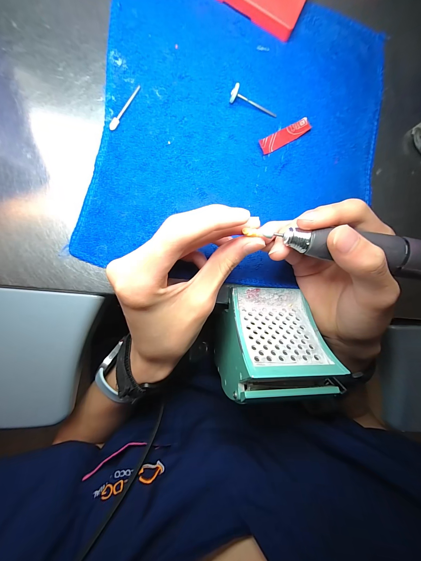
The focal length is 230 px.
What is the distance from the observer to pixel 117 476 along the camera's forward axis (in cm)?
21.8

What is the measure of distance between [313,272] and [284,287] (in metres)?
0.030

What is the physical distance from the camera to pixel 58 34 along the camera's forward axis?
0.195 m

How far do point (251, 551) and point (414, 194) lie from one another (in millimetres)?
356

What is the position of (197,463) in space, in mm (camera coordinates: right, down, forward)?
(-12, 170, 210)

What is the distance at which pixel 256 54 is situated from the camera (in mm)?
217

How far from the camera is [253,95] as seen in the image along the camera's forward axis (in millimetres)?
217

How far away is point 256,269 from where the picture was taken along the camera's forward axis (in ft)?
0.738

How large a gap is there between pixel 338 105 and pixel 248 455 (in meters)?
0.357

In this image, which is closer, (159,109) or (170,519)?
(170,519)

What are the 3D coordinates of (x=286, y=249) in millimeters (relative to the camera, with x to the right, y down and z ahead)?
(53, -22, 159)

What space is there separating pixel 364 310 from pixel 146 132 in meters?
0.231

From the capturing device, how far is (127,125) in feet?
0.662

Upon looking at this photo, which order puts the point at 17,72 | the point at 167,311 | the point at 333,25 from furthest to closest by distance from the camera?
the point at 333,25 → the point at 17,72 → the point at 167,311

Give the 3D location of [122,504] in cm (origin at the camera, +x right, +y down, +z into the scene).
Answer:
(-7.3, 18.7, 18.9)

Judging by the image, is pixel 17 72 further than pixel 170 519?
Yes

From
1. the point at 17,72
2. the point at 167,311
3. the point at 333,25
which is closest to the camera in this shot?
the point at 167,311

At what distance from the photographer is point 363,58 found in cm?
23.1

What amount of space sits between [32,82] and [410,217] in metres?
0.385

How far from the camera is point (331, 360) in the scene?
0.179 meters

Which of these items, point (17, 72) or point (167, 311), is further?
point (17, 72)

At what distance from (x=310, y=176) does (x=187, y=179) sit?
0.123m

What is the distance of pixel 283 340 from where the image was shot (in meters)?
0.193
